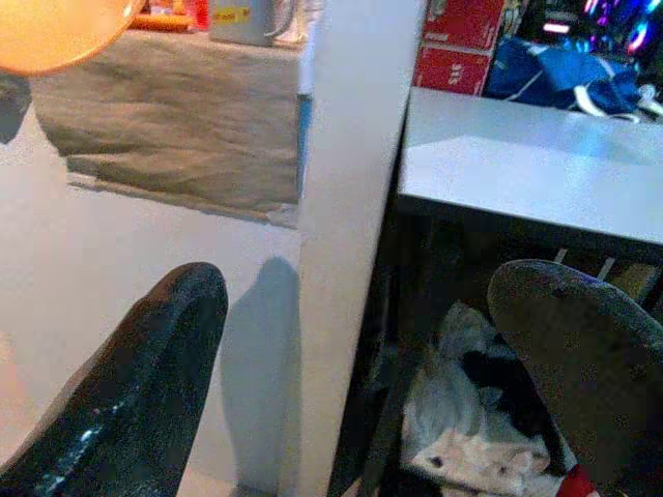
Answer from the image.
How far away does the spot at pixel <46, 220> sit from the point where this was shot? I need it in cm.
61.5
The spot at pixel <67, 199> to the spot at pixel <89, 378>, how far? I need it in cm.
62.5
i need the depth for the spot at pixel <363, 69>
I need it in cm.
41.2
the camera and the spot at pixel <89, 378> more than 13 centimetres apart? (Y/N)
N.
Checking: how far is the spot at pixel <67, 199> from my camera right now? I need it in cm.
58.5
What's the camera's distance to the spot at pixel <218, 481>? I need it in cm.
85.4
